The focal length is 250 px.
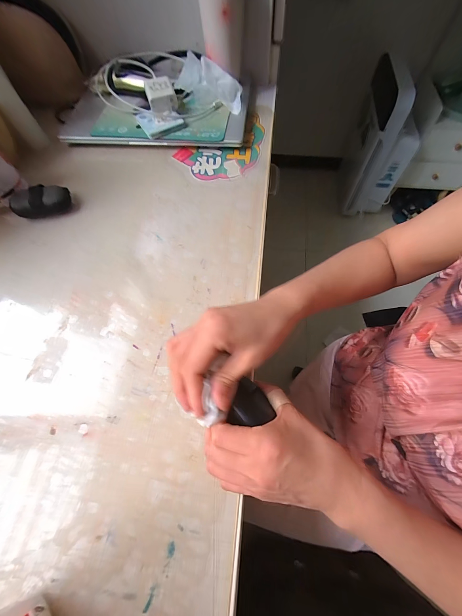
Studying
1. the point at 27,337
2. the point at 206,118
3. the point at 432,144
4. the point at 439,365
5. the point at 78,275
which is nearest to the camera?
the point at 439,365

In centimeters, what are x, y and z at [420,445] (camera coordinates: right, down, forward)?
(18.4, 13.3, 24.3)

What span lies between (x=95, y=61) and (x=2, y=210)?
397 millimetres

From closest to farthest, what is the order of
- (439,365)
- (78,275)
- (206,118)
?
(439,365), (78,275), (206,118)

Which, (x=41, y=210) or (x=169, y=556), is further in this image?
(x=41, y=210)

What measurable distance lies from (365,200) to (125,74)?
1094 millimetres

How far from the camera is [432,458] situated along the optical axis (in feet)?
0.75

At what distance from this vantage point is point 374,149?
96.0 centimetres

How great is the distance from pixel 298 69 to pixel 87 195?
982mm

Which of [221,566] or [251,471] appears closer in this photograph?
[251,471]

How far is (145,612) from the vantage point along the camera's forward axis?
0.715 ft

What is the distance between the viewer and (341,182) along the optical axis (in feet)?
4.55

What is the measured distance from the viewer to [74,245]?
383 mm

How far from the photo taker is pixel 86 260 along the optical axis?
372mm

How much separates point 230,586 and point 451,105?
1.49 meters

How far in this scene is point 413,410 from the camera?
252mm

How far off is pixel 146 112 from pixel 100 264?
293 mm

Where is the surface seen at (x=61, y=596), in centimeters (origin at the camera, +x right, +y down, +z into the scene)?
(-14.6, 24.8, 22.4)

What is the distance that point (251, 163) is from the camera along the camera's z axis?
440 millimetres

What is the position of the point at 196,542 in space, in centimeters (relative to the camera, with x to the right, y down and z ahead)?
(-3.2, 21.5, 23.5)

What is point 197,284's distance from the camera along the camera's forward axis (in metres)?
0.35

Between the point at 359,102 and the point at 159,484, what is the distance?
72.20 inches

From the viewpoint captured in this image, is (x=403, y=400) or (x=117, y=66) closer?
(x=403, y=400)
